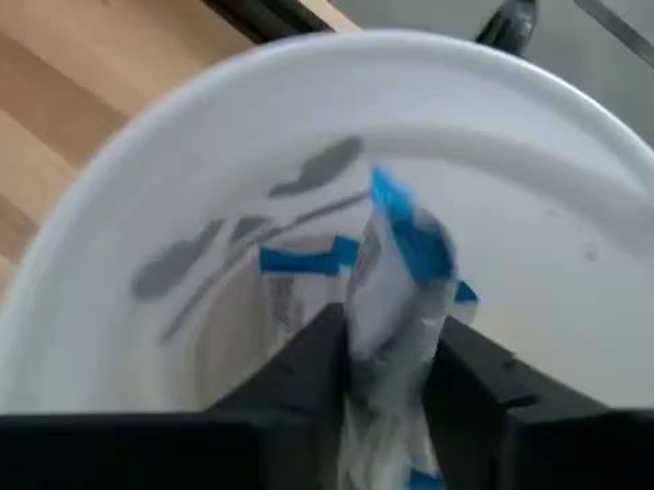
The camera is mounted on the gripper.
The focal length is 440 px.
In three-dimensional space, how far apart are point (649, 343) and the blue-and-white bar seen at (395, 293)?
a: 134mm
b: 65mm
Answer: b: 65mm
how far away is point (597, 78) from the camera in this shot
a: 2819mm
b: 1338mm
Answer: b: 1338mm
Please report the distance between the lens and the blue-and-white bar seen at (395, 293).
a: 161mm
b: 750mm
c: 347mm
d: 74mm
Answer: d: 74mm
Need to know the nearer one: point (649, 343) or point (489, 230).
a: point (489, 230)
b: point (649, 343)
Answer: b: point (649, 343)
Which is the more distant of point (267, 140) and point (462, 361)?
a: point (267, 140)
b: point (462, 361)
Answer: a: point (267, 140)
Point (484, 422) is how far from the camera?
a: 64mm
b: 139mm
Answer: a: 64mm
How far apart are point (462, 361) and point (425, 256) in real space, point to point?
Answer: 19mm
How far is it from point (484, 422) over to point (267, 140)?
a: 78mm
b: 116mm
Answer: a: 78mm
